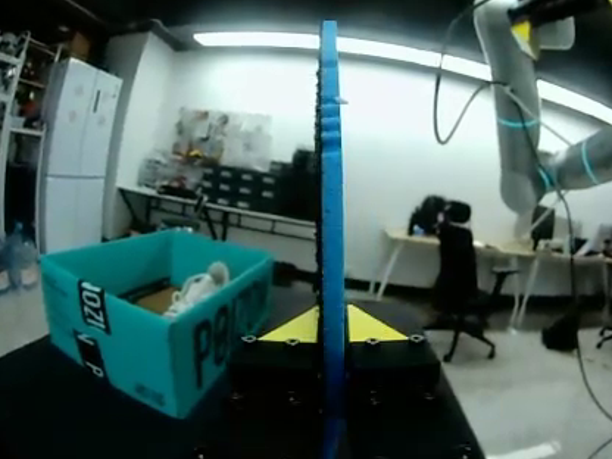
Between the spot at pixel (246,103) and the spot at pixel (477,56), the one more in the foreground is the spot at pixel (477,56).
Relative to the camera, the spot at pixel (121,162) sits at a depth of 3.00 m.
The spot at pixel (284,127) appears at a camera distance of 3.19 m.
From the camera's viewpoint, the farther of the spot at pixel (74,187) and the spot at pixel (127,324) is the spot at pixel (74,187).
